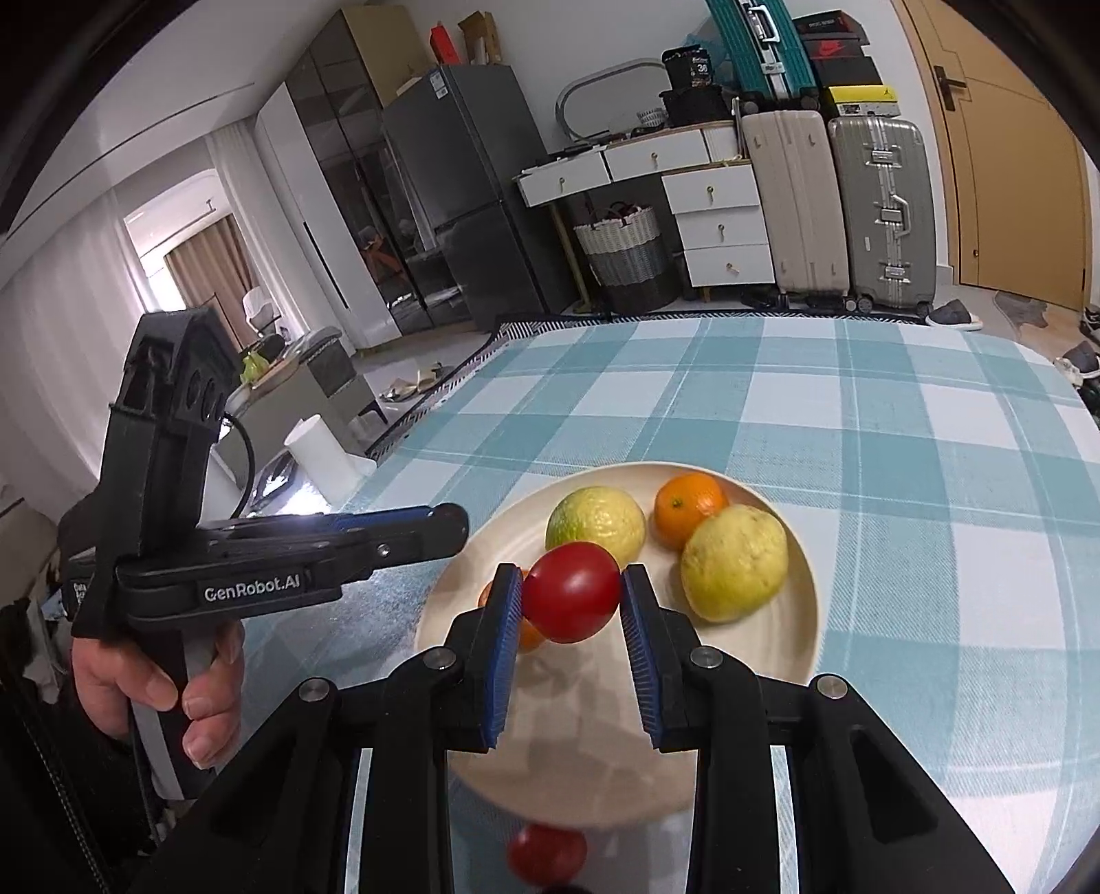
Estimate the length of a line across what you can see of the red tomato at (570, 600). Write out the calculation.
Physical span ≈ 3.0 cm
Opposite edges: (570, 542), (570, 644)
Span in the image = 644 − 542 = 102 px
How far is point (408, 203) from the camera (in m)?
1.922
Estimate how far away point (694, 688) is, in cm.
7.0
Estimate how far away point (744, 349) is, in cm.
36.1
